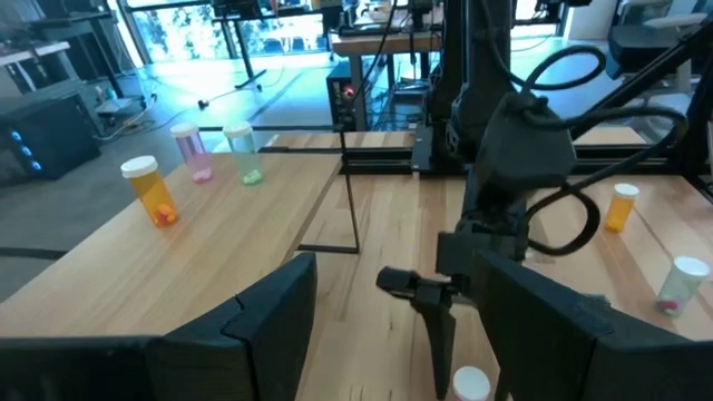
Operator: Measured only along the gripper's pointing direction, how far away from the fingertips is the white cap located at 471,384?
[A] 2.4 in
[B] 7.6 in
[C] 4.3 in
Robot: C
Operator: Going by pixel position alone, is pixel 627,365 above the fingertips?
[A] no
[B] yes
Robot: A
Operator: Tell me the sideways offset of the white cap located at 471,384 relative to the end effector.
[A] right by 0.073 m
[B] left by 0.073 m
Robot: A
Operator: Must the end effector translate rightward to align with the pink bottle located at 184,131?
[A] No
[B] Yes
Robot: A
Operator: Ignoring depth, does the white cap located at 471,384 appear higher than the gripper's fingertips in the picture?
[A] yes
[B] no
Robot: B
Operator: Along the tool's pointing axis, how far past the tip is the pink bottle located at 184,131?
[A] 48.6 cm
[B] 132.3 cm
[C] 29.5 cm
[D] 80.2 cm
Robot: C
